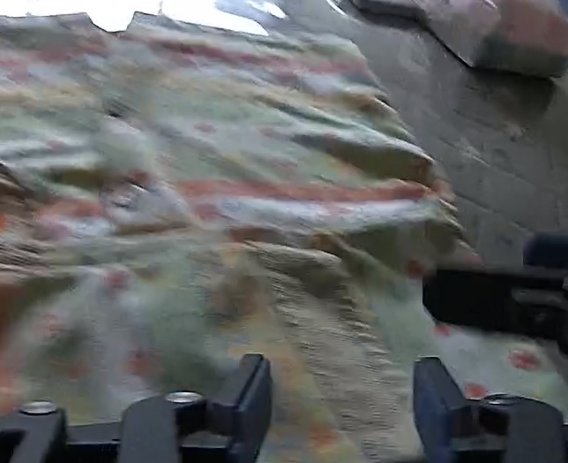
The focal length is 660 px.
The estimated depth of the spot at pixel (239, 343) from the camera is 21.7 cm.
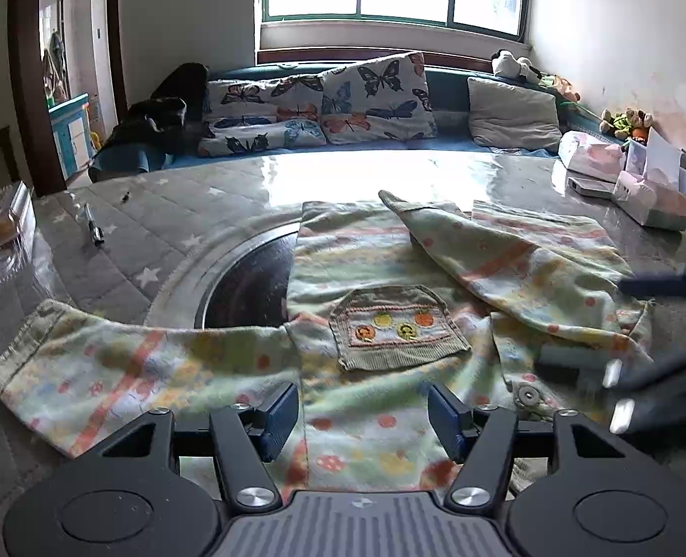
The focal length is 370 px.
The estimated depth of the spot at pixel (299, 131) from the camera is 164.6 cm.
